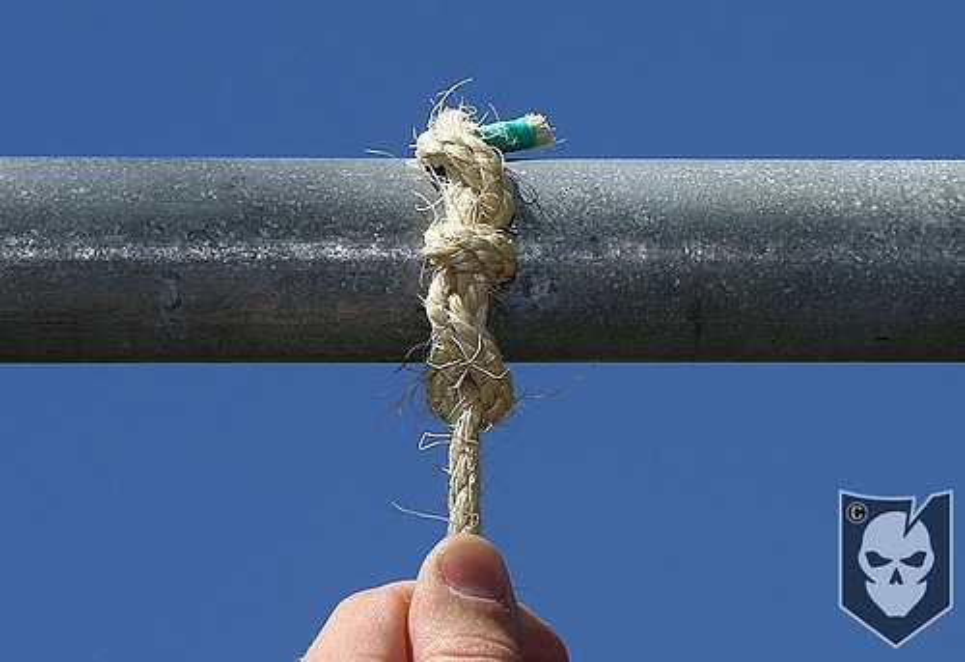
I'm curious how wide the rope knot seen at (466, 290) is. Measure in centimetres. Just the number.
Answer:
1.8
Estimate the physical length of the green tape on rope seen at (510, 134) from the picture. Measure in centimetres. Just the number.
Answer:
1.5
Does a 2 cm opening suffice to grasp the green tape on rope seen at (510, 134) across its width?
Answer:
yes
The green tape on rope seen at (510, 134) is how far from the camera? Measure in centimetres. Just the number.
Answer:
68.6
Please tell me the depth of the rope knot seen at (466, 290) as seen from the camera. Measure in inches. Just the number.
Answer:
24.7
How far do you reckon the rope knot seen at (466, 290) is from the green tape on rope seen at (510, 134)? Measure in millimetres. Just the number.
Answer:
71
